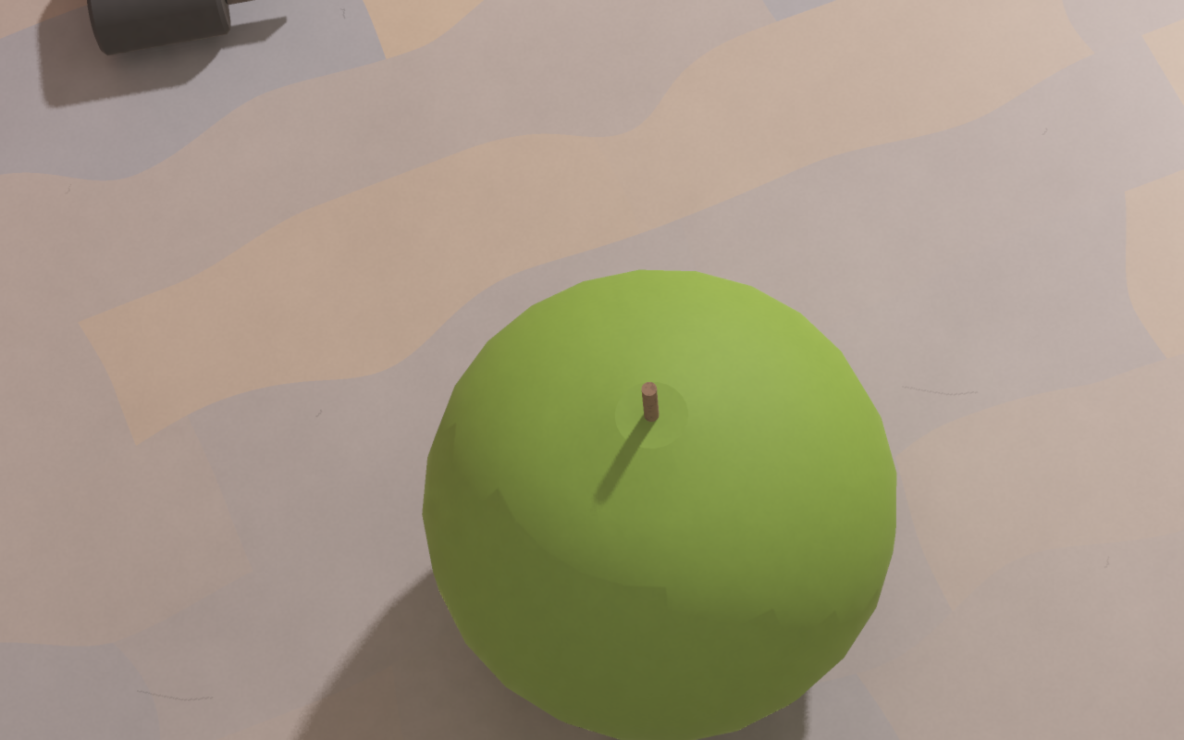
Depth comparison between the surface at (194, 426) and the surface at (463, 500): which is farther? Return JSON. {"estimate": "surface at (194, 426)"}
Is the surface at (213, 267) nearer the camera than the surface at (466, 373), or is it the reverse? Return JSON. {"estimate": "surface at (466, 373)"}
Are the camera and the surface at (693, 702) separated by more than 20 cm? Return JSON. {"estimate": true}
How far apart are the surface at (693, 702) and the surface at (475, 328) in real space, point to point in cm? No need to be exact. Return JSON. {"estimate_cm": 12}
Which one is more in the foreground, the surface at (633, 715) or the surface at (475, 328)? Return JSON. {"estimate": "surface at (633, 715)"}
